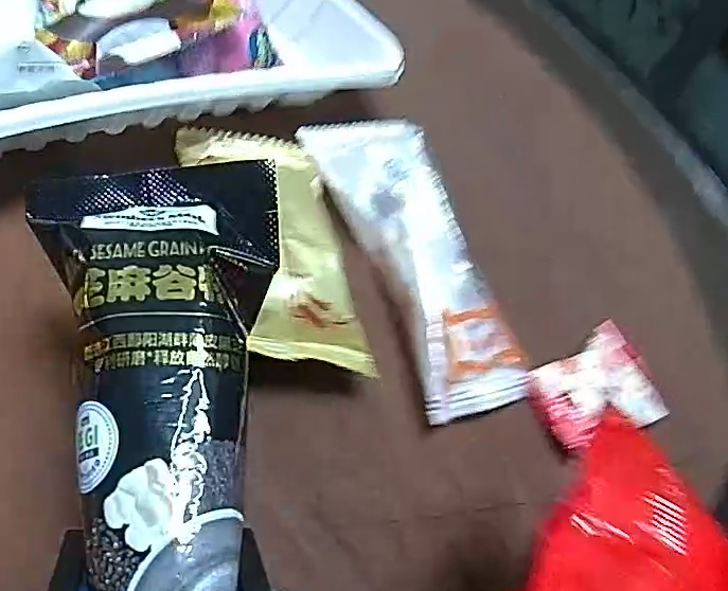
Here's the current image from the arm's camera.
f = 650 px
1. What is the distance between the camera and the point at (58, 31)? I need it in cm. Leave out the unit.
19.4
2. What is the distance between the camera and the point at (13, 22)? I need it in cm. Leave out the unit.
17.5
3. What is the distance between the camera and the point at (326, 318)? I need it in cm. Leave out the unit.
21.1
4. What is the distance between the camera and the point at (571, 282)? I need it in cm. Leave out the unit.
33.2
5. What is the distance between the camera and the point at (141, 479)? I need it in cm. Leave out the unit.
9.2
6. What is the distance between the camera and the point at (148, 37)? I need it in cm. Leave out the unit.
21.3
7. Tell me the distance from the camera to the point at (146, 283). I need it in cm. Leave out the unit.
10.8
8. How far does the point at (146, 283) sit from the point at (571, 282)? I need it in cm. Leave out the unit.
26.8
